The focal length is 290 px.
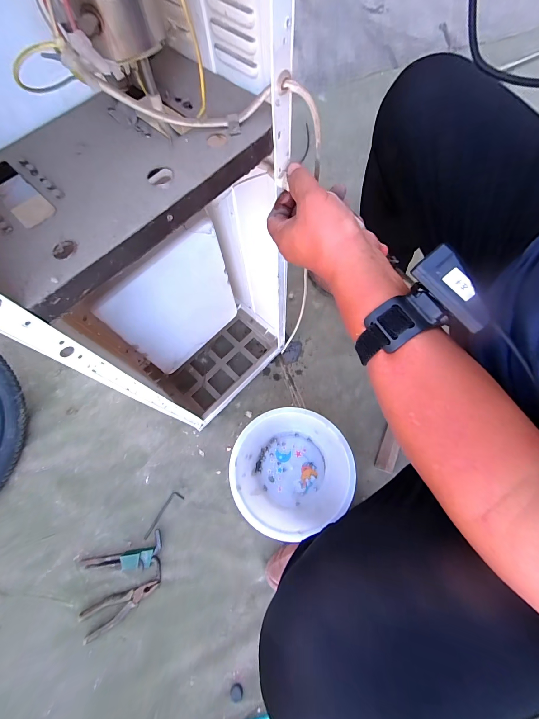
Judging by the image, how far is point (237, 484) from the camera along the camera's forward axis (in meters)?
0.622

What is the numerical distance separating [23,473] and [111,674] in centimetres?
45.4

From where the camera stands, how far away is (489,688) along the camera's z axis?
217mm

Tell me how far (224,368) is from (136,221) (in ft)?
1.758

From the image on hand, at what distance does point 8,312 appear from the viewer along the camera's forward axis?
19.6 centimetres

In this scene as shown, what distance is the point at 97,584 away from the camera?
2.014ft

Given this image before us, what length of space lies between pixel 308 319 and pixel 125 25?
62.2cm

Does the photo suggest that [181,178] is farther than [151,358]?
No

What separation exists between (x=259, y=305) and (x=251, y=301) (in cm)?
3.0

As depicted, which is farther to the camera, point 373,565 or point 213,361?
point 213,361

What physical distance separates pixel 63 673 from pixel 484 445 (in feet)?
2.795

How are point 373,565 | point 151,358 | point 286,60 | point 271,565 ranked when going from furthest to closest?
point 271,565
point 151,358
point 373,565
point 286,60

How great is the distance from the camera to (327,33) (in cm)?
113.2

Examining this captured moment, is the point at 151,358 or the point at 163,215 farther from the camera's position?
the point at 151,358

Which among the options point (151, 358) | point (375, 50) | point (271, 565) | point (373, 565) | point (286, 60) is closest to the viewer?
point (286, 60)

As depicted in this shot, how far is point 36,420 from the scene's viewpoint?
0.727 metres

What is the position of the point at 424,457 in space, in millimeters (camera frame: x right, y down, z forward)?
(112, 71, 212)

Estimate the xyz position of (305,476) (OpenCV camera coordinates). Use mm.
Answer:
(83, 271, 675)

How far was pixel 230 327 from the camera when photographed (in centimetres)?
77.9

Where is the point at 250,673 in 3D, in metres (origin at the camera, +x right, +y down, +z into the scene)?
(-0.039, 0.629, 0.588)

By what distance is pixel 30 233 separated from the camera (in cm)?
22.8

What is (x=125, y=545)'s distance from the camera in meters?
0.636

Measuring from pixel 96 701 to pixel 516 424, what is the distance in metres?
0.848
